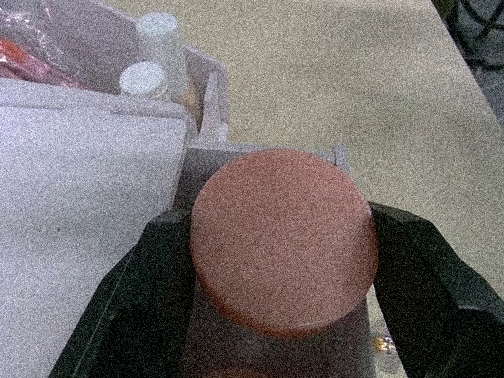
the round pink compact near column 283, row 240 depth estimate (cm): 8.6
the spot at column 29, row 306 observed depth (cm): 8.0
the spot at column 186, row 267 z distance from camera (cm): 8.6
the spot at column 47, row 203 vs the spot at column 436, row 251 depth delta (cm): 3.2
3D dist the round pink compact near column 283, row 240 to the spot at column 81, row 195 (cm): 6.7
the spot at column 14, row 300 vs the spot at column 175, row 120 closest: spot at column 14, row 300
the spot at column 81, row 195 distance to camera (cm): 10.1
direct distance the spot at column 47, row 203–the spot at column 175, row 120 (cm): 5.2
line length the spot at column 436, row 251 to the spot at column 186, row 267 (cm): 6.2
